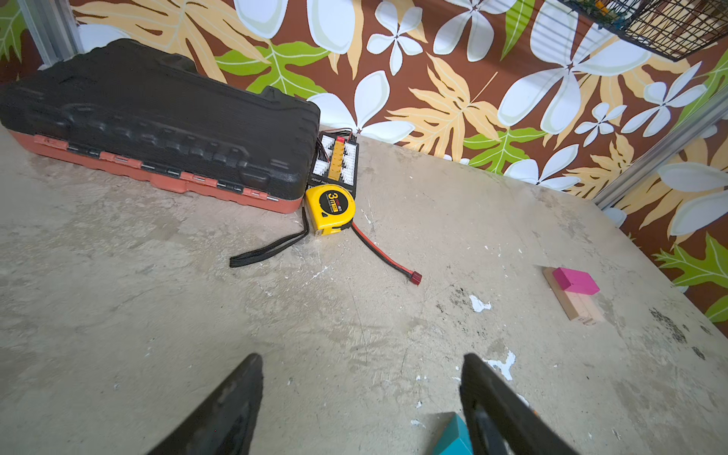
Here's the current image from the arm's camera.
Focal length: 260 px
lateral and vertical TCP move to the teal wooden wedge at 453,437 = 3 inches right and 5 inches down.
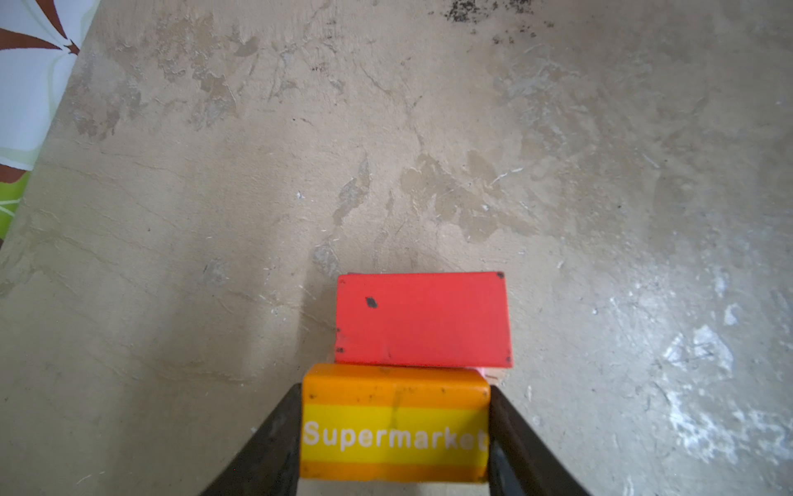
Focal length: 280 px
lateral and vertical TCP move to the red block at 422,320 = 0 inches right and 1 inch up.
